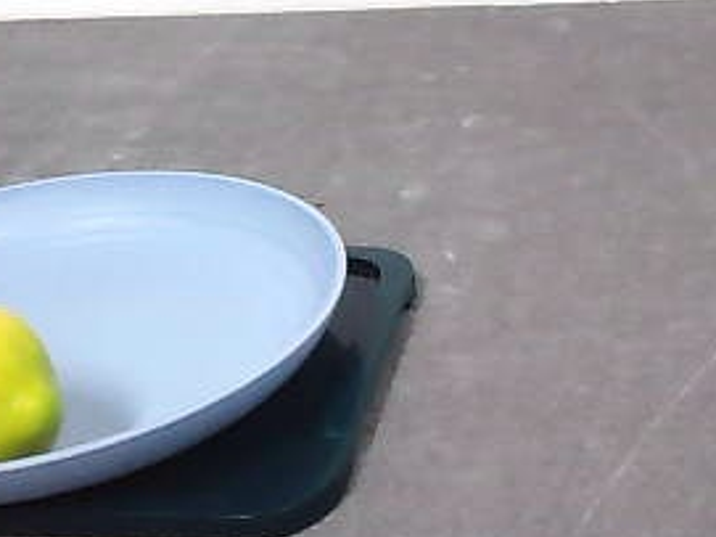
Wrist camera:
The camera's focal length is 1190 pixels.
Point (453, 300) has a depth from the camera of 44cm.
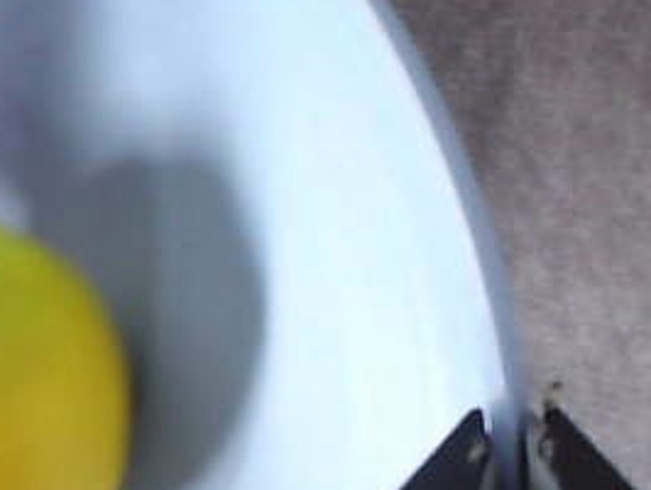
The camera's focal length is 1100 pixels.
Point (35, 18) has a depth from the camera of 20cm.
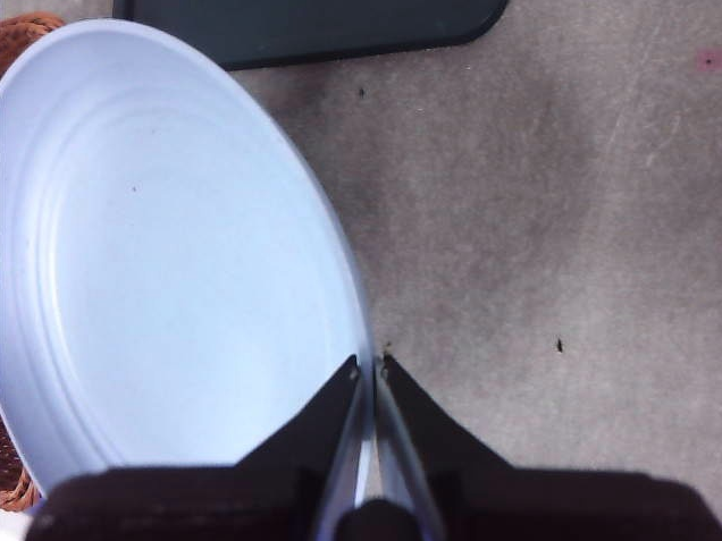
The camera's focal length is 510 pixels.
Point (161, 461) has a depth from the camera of 21cm.
